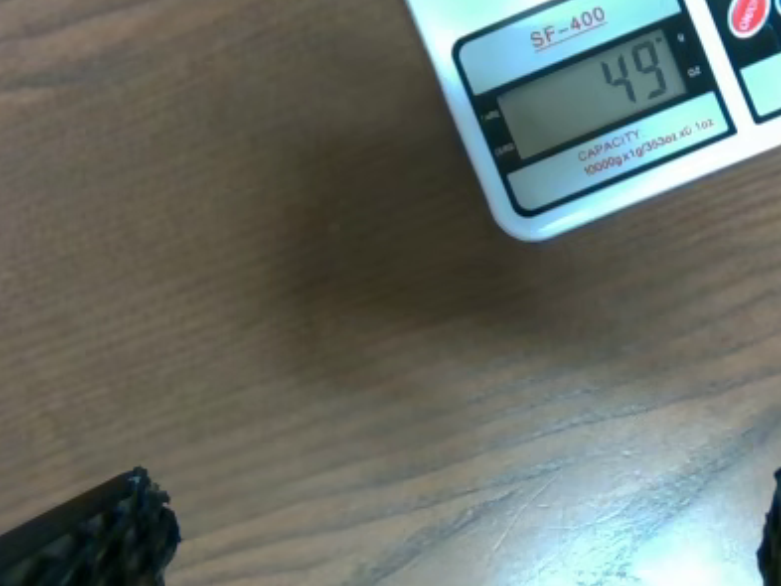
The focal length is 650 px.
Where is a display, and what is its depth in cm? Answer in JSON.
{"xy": [623, 80], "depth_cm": 18.4}
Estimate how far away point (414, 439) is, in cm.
19.7
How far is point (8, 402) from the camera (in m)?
0.206
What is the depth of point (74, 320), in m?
0.207
